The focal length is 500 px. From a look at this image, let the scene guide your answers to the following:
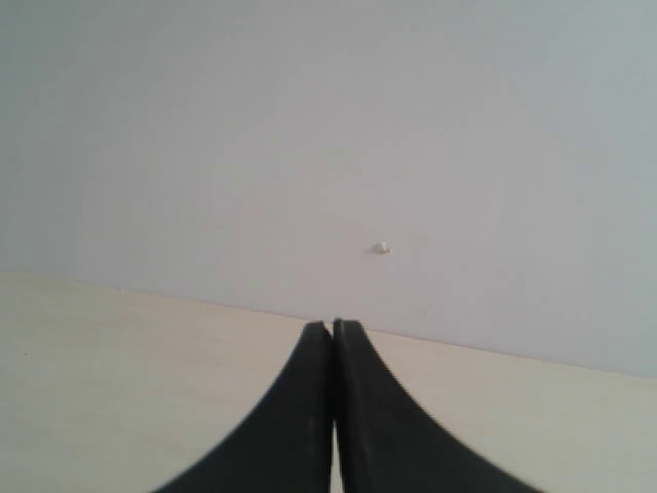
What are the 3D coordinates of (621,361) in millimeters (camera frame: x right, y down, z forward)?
(470, 219, 813)

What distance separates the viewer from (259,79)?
27.79 inches

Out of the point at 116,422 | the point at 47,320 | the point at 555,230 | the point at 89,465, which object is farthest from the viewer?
the point at 555,230

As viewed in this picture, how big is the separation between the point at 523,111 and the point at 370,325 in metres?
0.392

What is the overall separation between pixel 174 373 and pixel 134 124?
1.165ft

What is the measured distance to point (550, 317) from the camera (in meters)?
0.797

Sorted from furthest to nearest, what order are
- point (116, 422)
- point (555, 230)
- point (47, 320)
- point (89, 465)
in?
point (555, 230) > point (47, 320) > point (116, 422) > point (89, 465)

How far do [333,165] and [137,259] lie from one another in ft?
1.104

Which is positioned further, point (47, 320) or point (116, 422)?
point (47, 320)

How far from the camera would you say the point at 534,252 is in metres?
0.769

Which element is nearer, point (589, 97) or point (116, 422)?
point (116, 422)

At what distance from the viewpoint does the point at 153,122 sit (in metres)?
0.725

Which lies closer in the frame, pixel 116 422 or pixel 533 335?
pixel 116 422

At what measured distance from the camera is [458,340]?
81.3 cm

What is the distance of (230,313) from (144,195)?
8.65 inches

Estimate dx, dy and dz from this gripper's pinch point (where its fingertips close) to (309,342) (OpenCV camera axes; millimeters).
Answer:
(-5, -7, -15)

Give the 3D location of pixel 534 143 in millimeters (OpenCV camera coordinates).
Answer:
(295, -114, 724)

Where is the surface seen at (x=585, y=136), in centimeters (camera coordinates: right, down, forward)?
(36.5, -12.3, 71.9)

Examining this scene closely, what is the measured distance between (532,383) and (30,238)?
774 mm

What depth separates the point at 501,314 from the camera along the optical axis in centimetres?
79.8

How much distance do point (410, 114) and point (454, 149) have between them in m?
0.082

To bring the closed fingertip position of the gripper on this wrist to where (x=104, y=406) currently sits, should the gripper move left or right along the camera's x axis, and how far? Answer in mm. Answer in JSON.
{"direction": "left", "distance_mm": 227}

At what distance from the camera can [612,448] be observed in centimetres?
60.0

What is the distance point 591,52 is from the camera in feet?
2.255

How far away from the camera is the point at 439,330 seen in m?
0.809

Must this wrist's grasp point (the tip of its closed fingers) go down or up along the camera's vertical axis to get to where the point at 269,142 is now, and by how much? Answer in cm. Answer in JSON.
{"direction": "up", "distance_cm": 15.0}

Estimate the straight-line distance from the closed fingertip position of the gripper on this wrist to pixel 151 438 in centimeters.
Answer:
43.6
